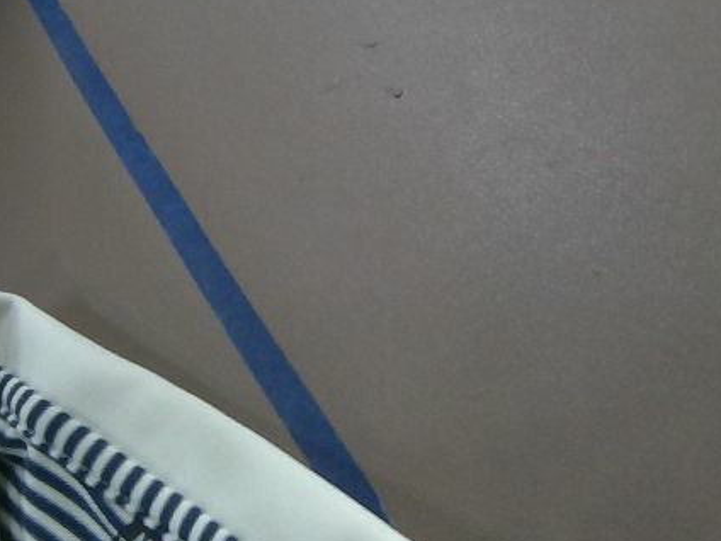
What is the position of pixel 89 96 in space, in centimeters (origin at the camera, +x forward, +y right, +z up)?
(26.6, -9.3, 6.0)

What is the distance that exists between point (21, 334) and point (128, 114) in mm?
83

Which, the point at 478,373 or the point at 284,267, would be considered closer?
the point at 478,373

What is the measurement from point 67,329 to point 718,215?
17.0 cm

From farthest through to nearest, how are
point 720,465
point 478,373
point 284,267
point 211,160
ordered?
point 211,160
point 284,267
point 478,373
point 720,465

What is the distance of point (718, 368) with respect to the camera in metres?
0.176

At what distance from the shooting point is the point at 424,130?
0.222 meters

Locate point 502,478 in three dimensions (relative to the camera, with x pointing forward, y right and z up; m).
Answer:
(0.181, 0.032, -0.047)

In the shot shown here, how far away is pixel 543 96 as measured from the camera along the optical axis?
21.5 centimetres

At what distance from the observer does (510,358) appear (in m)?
0.191

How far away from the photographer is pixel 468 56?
227 mm

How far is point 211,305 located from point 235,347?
0.016 m

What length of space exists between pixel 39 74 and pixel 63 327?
113 millimetres

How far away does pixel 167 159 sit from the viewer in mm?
246

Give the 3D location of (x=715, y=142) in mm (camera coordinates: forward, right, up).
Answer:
(196, 88, 32)

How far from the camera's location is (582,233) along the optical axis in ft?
0.646

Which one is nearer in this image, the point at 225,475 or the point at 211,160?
the point at 225,475

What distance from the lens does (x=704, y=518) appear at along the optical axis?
0.545 feet

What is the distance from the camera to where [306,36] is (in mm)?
248

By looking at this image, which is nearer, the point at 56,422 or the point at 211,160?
the point at 56,422

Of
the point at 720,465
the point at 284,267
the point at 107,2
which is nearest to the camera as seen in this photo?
the point at 720,465

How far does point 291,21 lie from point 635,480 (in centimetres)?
17.0

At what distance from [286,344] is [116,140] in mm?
97
